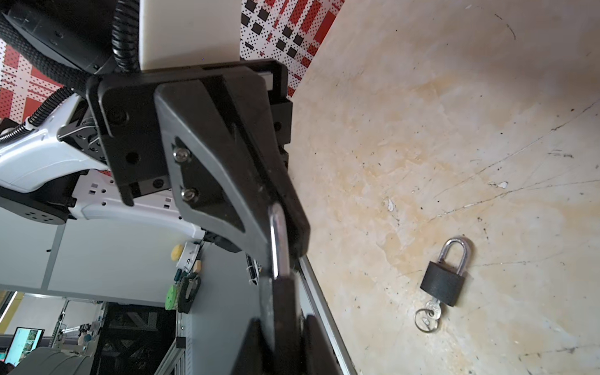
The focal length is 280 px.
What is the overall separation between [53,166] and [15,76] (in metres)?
0.45

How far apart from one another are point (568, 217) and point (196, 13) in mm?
292

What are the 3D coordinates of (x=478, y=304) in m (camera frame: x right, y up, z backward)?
(0.156, -0.097, -0.261)

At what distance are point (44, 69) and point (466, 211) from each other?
367 mm

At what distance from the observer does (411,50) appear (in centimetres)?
40.7

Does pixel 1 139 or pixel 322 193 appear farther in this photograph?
pixel 322 193

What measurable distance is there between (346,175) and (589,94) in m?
0.27

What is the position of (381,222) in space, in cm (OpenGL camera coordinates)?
(10.3, -4.2, -36.7)

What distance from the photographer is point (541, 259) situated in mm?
237

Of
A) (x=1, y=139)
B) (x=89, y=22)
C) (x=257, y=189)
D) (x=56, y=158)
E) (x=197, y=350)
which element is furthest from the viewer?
(x=197, y=350)

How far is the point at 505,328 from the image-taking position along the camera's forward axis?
0.24 metres

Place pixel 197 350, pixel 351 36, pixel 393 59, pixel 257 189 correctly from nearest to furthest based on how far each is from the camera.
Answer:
pixel 257 189 → pixel 393 59 → pixel 351 36 → pixel 197 350

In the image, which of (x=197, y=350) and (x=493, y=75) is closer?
(x=493, y=75)

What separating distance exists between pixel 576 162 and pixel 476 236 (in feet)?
0.30

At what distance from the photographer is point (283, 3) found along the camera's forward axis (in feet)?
2.04

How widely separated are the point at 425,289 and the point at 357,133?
9.49 inches

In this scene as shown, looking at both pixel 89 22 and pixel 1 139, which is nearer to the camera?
pixel 89 22

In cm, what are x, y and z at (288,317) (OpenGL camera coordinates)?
(-0.4, -3.5, -8.0)

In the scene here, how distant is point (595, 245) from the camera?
0.22 metres

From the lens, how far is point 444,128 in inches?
13.17

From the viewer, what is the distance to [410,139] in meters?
0.37

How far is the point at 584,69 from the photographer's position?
0.25 metres

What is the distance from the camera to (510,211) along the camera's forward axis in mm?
261
